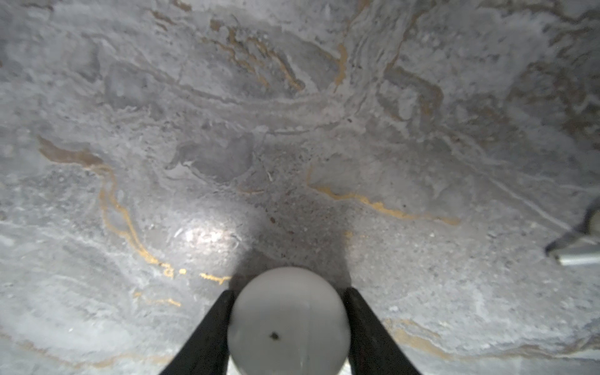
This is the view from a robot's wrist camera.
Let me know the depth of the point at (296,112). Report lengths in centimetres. About 7.9 cm from the camera.
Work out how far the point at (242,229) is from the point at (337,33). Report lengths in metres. Around 0.078 m, point to point.
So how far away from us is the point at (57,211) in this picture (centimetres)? Around 8.5 cm.
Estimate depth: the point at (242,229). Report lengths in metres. 0.087 m or so.
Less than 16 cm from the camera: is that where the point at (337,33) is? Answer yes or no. yes
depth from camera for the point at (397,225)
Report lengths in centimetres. Looks like 8.7 cm.
